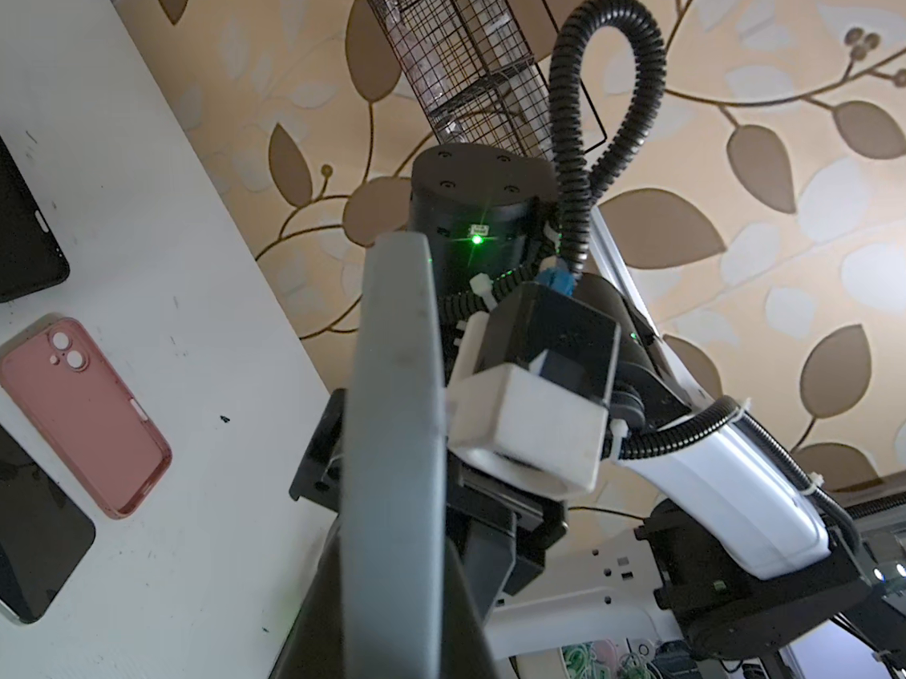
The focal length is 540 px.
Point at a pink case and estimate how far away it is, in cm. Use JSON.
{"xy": [82, 409], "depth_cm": 42.9}
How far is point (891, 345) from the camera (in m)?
0.613
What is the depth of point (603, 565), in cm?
44.0
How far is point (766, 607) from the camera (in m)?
0.364
